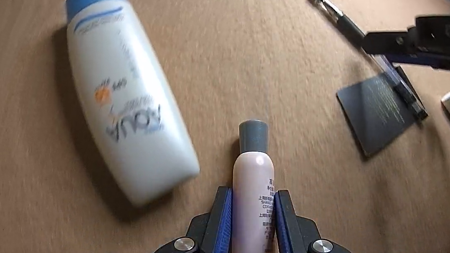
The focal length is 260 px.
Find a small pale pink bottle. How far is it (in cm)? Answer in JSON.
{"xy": [252, 249], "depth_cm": 10.5}
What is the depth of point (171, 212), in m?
0.118
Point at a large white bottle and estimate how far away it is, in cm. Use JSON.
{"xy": [132, 113], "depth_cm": 10.7}
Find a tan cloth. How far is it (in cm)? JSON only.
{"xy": [37, 183], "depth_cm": 10.1}
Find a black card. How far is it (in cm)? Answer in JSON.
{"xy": [375, 112], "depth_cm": 17.7}
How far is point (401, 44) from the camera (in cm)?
15.1
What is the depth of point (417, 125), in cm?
18.7
